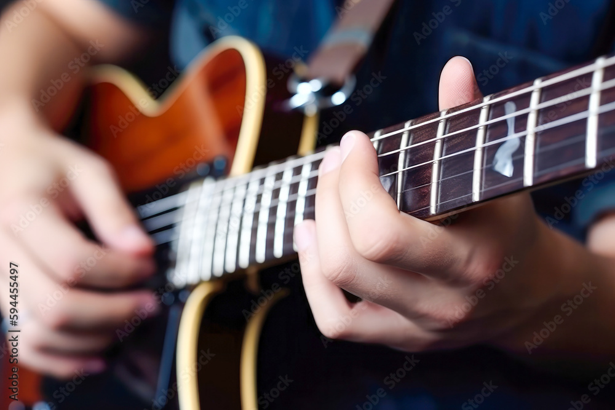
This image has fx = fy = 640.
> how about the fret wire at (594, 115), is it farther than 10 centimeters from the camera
Yes.
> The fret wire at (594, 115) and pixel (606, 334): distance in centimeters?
20.7 centimeters.
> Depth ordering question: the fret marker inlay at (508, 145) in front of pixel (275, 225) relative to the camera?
Yes.
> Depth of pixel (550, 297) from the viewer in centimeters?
37.8 centimeters.
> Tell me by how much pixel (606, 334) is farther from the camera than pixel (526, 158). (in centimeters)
13.7 centimeters.
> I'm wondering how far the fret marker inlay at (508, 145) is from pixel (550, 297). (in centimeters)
13.3 centimeters.
